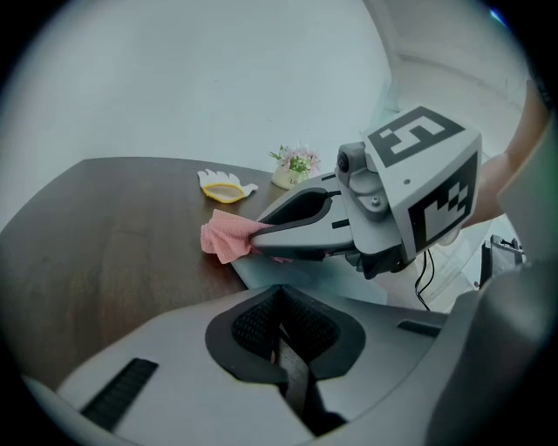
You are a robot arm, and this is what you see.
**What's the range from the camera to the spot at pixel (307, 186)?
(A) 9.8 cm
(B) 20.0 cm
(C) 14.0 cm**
(C)

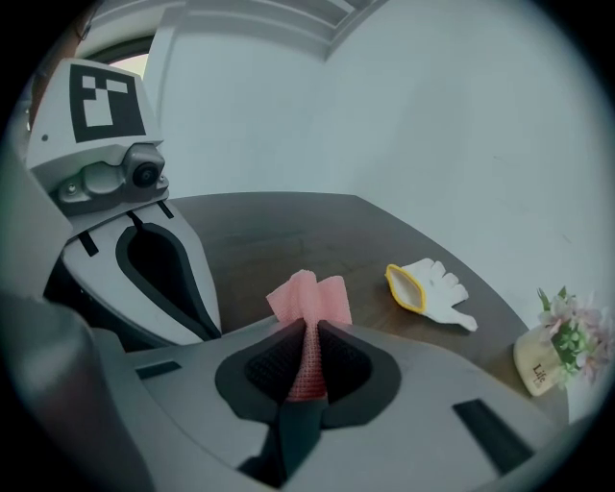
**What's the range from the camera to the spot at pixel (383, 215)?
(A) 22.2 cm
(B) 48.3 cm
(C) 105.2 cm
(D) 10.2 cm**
(B)

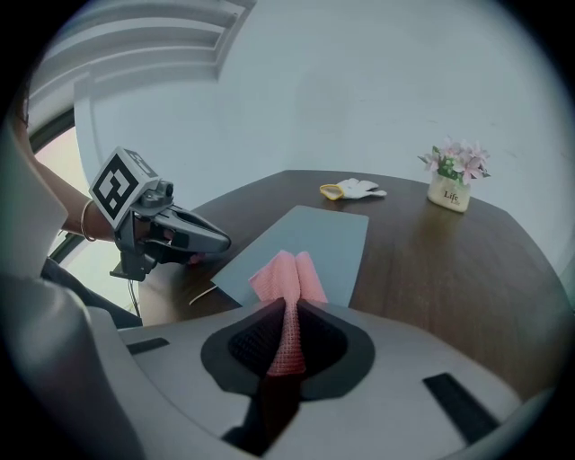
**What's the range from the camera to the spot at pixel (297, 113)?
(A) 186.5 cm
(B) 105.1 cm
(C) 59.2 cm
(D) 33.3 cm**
(C)

